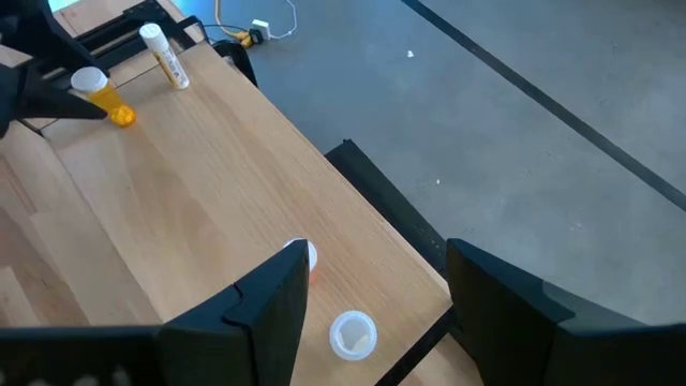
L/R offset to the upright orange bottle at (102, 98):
Left by 24.4 centimetres
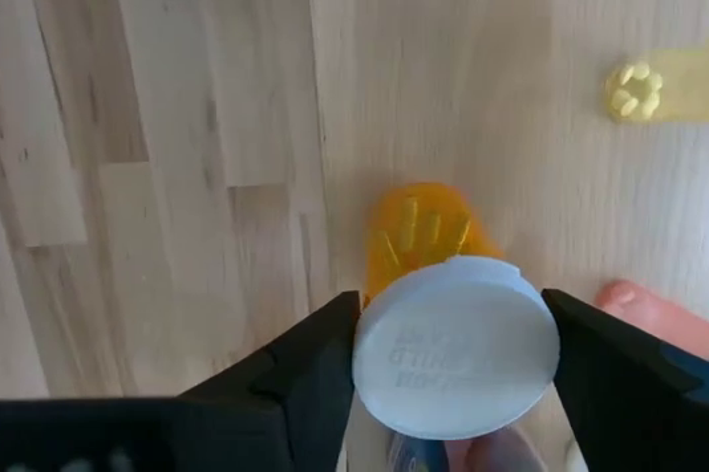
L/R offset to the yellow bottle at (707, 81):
Right by 6.7 centimetres
